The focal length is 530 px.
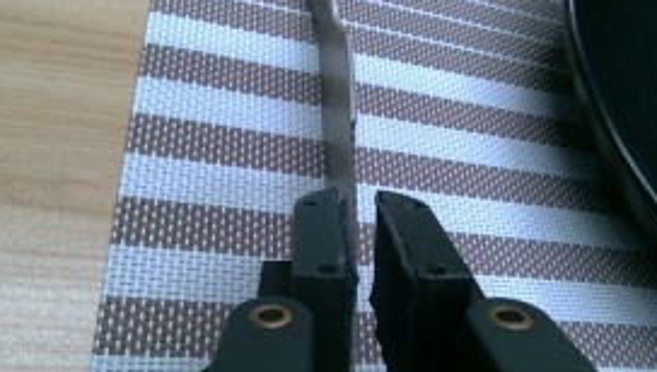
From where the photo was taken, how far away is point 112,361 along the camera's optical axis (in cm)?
9.6

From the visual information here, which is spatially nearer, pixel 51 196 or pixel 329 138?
pixel 51 196

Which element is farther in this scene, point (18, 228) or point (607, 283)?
point (607, 283)

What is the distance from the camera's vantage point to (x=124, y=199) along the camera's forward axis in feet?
0.368

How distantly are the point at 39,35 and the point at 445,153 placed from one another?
0.110 meters

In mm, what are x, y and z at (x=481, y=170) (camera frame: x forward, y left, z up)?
(151, -44, 4)

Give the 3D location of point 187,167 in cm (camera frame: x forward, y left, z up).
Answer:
(12.1, 3.3, 0.4)

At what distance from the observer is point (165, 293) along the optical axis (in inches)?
4.14

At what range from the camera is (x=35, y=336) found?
0.308ft

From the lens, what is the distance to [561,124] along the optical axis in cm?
17.3

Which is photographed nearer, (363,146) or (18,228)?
(18,228)

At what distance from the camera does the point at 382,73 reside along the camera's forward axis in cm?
15.7

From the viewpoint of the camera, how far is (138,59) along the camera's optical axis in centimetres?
13.2

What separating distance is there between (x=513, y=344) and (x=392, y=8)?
0.136 m

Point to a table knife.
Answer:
(339,117)

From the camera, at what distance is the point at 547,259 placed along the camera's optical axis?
14.3cm

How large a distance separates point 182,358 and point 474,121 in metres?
0.108

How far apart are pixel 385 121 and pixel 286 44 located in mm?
36
